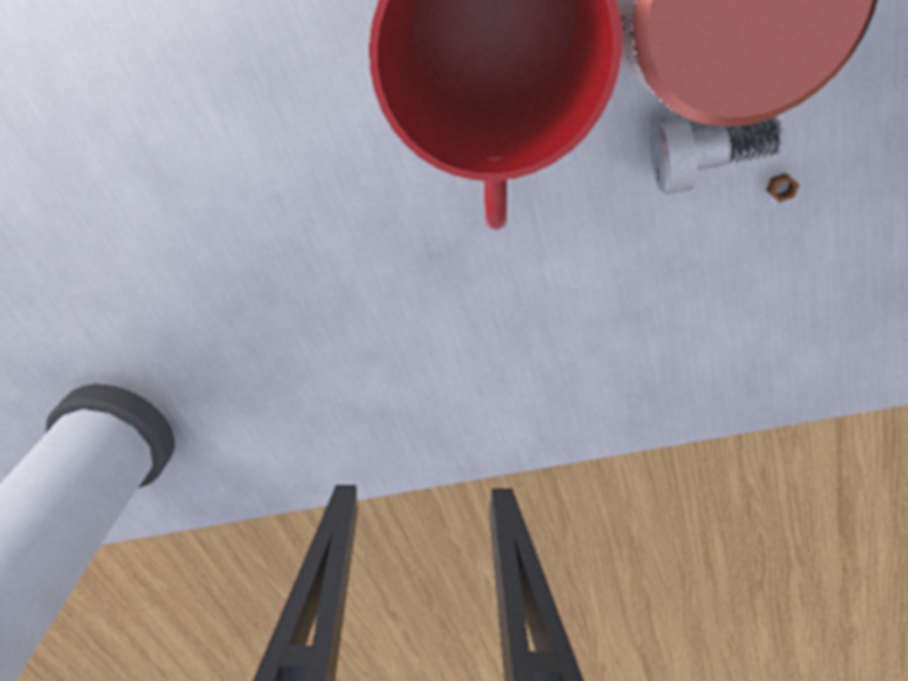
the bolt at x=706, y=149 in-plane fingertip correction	13.2 cm right, 0.1 cm up
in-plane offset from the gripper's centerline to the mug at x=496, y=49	3.2 cm right, 4.2 cm up
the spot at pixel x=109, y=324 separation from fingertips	38.0 cm
